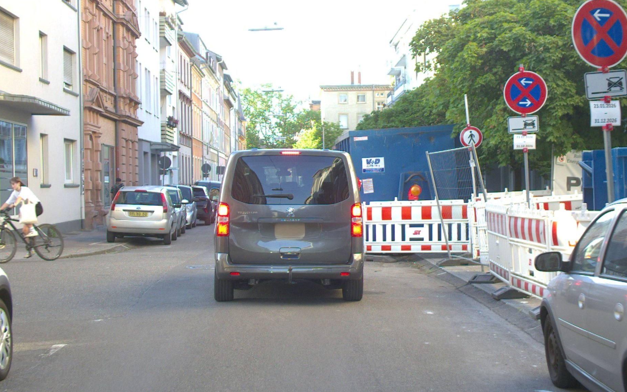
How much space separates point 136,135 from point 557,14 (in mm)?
28036

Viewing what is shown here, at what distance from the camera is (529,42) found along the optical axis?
21.1 m

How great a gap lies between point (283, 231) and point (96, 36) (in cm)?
2637

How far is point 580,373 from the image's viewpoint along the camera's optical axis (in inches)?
313

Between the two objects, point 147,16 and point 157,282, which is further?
point 147,16

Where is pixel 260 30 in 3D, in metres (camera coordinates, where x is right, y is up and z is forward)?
(-2.02, 6.23, 44.50)

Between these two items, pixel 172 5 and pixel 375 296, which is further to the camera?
pixel 172 5

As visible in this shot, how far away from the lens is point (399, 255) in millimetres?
22251

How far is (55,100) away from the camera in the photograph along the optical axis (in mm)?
32727

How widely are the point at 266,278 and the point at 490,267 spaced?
5585 millimetres

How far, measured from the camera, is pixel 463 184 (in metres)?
23.8

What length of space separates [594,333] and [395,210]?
1518 cm

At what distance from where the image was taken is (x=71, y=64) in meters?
35.0

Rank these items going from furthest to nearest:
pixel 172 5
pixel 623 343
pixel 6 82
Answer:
pixel 172 5 → pixel 6 82 → pixel 623 343

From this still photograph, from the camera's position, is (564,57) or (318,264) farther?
(564,57)

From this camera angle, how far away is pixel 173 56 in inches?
2604

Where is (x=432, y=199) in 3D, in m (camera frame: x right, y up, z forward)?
(2.42, -0.06, 23.76)

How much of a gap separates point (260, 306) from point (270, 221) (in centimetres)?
115

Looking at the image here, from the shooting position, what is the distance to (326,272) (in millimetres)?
13751

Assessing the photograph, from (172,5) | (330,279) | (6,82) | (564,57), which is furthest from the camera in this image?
(172,5)

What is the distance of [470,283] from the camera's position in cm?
1742

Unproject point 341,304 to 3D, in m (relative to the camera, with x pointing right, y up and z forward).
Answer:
(0.35, -1.36, 14.72)

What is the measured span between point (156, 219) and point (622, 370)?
77.6ft
